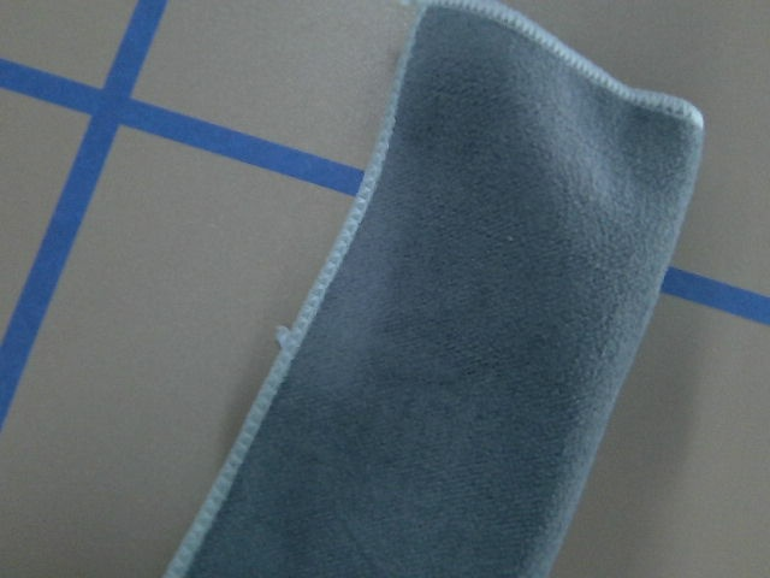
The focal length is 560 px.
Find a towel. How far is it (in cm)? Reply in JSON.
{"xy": [418, 440], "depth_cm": 18.2}
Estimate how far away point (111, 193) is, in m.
0.19
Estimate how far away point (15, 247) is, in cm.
18.7
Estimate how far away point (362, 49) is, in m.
0.20
